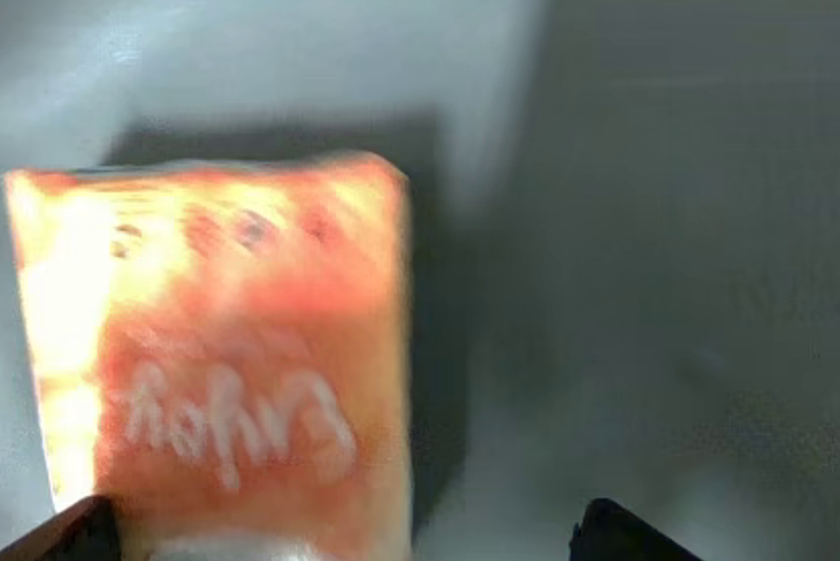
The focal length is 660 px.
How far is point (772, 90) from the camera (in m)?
0.111
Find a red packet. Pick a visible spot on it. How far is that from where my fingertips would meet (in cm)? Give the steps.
Where the fingertips would meet: pixel (335, 536), depth ≈ 9.5 cm
Red packet: pixel (211, 272), depth ≈ 8.5 cm
Forward = object depth − fingertip depth = 8.5 − 9.5 = -1.0 cm
Right of the fingertips ≈ -1.6 cm
Down from the fingertips ≈ -3.8 cm
Distance = √(forward² + right² + down²) = √((-1.0)² + (-1.6)² + (-3.8)²) = 4.2 cm
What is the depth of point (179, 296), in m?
0.085
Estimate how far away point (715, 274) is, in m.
0.116
